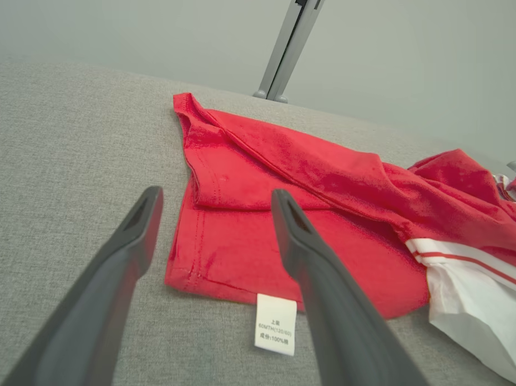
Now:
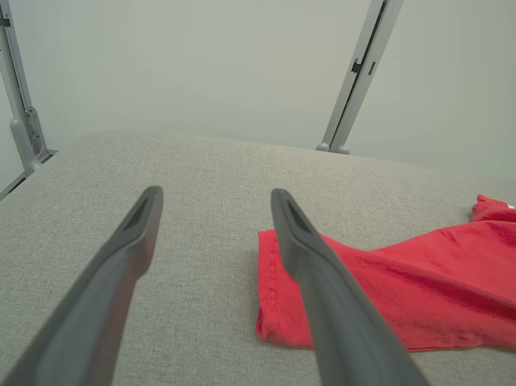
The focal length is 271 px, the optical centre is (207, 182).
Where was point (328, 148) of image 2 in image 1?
[266, 96]
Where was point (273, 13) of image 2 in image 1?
out of view
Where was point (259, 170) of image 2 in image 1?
[152, 113]
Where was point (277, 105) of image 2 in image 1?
[208, 38]
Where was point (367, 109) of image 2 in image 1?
[309, 53]
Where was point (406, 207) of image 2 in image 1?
hidden
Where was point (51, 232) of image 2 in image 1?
out of view
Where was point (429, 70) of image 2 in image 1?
[379, 10]
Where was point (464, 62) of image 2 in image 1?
[416, 6]
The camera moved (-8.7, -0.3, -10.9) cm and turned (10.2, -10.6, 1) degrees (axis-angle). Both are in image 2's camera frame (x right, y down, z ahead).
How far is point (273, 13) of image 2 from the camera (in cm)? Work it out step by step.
In image 1: out of view, so can't triangulate
Depth ≈ 69.3 cm
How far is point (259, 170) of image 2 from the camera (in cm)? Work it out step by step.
In image 1: (152, 113)
Lens distortion: small
With the camera's turn undone = (152, 113) rotated by (-10.2, 10.6, -1) degrees = (203, 164)
Disparity in x = 203 − 259 = -56 px
Pixels from centre = 203 − 207 = -4 px
Depth = (focal length × move right − pixels from centre × move ahead) / disparity = (271 × (-8.7) − (-4) × (-10.9)) / (-56) = (-2357.7 − 43.6) / (-56) = -2401.3 / (-56) = 42.9 cm
